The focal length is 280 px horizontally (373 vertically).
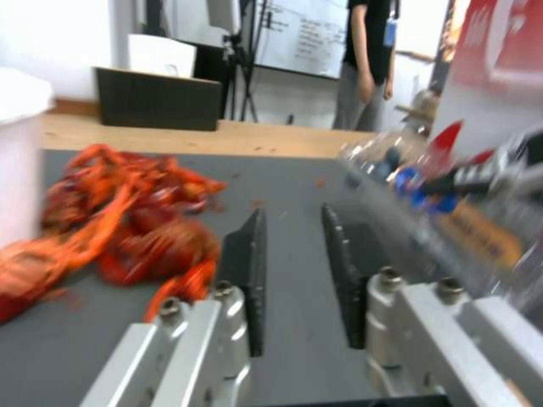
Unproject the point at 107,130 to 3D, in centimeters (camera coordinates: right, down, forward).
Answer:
(-29.4, -10.0, 49.0)

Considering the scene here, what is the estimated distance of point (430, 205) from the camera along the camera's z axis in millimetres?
285

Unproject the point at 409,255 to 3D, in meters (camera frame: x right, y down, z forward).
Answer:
(0.144, 0.040, 0.287)

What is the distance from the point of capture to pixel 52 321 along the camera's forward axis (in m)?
0.17

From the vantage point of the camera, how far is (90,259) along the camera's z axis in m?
0.20

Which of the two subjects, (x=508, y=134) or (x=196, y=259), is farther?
(x=508, y=134)

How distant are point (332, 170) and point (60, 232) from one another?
0.37 metres

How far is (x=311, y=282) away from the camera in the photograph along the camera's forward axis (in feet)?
0.76

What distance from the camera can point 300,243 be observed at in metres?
0.28

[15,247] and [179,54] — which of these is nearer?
[15,247]

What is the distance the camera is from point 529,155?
23.6 cm

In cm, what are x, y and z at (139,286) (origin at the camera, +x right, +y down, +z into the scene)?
(-9.7, 4.5, 20.1)

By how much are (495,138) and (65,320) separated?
1.731 feet

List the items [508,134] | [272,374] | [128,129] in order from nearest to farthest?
[272,374], [508,134], [128,129]

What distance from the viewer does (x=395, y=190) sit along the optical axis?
1.008 feet

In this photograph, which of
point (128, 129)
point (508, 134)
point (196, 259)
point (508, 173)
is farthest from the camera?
point (128, 129)

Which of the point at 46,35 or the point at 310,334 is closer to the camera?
the point at 310,334

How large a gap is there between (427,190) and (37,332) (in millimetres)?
334

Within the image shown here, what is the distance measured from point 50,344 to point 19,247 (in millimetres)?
53

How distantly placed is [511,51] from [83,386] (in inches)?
21.21

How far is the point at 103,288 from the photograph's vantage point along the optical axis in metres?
0.20

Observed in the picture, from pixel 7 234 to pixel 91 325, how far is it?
68mm

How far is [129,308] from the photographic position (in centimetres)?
18.5
